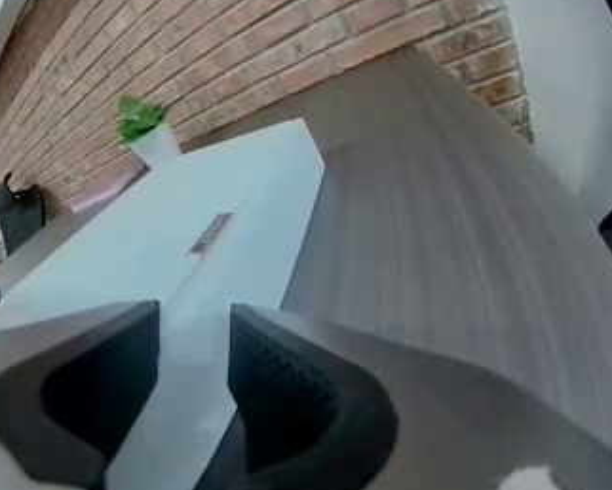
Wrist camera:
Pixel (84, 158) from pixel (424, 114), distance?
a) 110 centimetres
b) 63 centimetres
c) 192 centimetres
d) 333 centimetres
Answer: a) 110 centimetres
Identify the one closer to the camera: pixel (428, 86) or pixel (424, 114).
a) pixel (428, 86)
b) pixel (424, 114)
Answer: b) pixel (424, 114)
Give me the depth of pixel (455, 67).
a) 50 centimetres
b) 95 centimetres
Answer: a) 50 centimetres
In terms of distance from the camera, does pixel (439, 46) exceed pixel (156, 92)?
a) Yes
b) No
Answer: b) No
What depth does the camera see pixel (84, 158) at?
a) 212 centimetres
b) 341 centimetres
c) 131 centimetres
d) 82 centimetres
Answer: d) 82 centimetres
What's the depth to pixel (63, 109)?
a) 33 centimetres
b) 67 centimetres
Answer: b) 67 centimetres
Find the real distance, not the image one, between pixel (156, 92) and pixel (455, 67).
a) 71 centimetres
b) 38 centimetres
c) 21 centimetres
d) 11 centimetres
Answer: a) 71 centimetres
